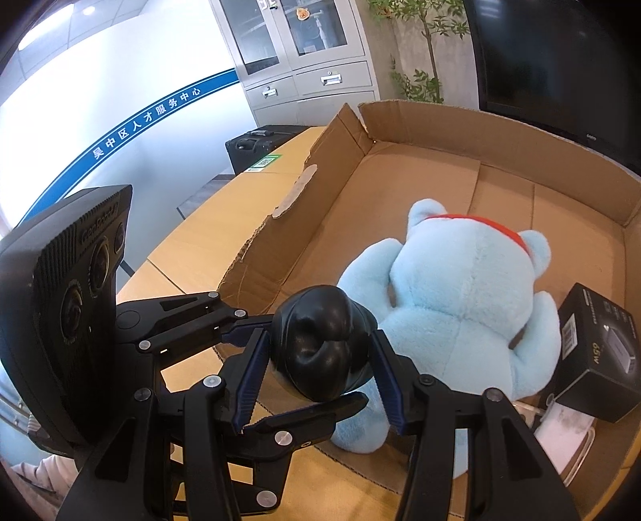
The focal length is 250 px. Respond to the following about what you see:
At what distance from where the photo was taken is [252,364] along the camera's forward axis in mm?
87

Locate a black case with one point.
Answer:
(257, 142)

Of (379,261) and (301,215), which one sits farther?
(301,215)

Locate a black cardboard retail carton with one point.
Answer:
[597,353]

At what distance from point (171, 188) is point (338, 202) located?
4.451ft

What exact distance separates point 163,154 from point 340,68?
1.033m

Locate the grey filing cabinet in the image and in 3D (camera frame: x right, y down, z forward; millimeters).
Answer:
[309, 60], at (-43, -966, 865)

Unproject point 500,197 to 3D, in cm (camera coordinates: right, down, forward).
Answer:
(22.1, -8.2, 23.0)

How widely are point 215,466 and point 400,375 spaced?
0.219 ft

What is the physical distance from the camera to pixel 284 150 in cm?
79.5

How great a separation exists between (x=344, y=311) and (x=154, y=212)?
5.067 feet

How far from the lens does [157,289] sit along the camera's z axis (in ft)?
1.481

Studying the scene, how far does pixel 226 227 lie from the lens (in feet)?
1.748

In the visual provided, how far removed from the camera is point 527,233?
0.516ft

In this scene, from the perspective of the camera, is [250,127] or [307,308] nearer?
[307,308]

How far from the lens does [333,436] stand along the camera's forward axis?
0.148 m

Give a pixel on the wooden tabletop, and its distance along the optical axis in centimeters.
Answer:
(192,245), 52.4 centimeters

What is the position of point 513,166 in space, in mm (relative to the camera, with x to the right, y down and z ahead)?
(254, -130, 226)

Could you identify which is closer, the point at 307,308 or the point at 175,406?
the point at 175,406

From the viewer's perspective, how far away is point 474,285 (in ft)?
0.430

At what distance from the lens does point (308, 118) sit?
113.8 centimetres

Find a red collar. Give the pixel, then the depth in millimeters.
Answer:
[508,232], 144 millimeters
